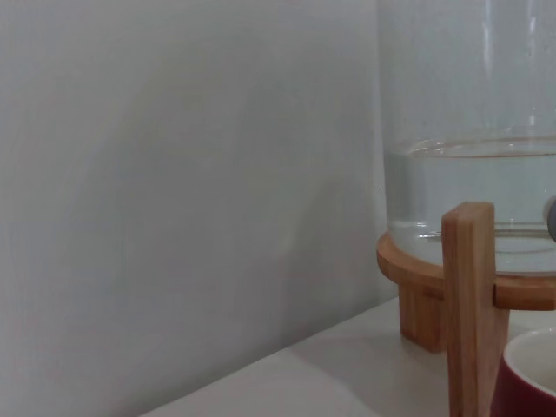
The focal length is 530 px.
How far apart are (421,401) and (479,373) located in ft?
0.339

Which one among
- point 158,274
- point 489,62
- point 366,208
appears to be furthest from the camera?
point 366,208

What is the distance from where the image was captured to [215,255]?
381 mm

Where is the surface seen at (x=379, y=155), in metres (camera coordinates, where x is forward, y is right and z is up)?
(0.469, 0.095, 0.050)

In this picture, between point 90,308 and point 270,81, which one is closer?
point 90,308

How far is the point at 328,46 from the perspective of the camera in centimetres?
41.6

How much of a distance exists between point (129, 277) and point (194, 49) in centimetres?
15.5

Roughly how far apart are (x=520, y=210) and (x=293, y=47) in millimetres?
212

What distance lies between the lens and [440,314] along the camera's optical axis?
387 millimetres

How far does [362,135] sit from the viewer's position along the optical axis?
0.453 metres

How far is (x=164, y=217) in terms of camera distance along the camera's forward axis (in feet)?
1.156

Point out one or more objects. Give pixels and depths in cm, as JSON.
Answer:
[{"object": "jar", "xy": [473, 130], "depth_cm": 27.9}, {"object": "stand", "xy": [473, 308], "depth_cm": 23.7}]

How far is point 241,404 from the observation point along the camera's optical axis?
35.1 cm

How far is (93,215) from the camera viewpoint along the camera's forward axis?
1.064 feet

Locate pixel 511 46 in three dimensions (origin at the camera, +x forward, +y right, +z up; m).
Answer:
(0.269, 0.120, 0.083)

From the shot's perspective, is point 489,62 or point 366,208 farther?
point 366,208

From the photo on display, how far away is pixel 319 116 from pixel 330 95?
21mm

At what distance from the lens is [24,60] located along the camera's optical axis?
0.291m
